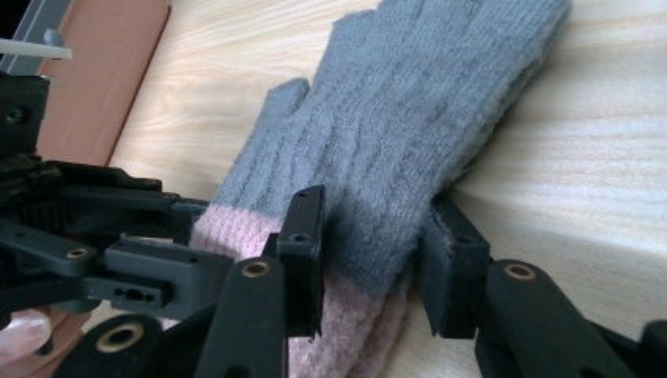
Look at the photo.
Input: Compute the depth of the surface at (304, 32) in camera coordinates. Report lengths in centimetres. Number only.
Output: 19.1
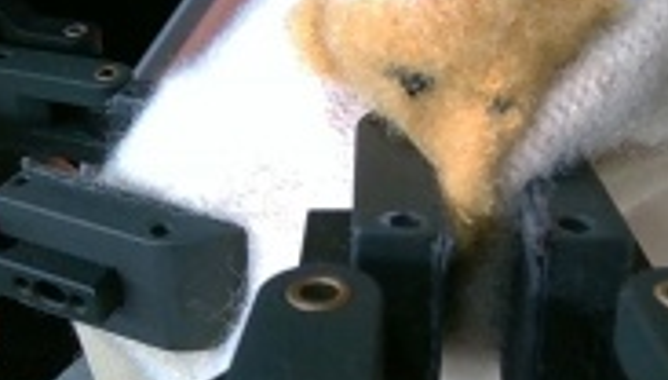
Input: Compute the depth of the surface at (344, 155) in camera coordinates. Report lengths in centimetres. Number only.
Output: 10.9
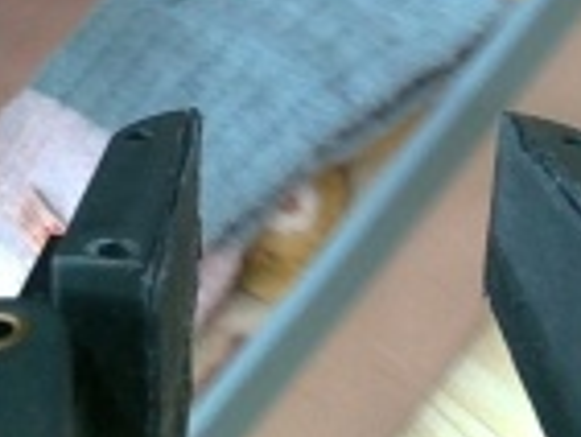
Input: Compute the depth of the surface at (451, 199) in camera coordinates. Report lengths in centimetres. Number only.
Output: 19.0
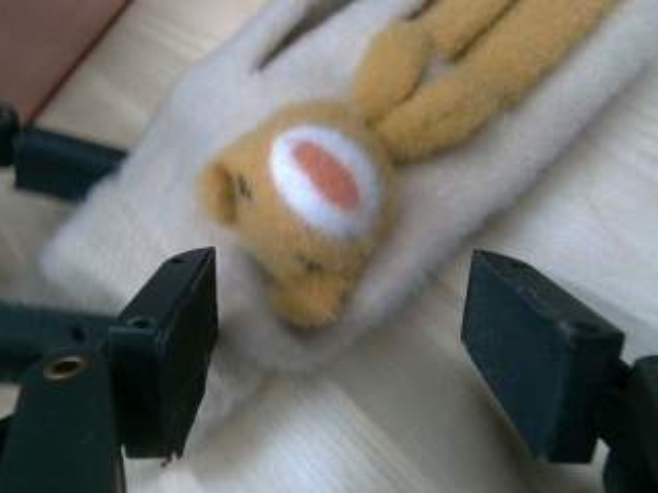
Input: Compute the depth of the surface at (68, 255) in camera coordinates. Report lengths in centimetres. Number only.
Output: 11.8
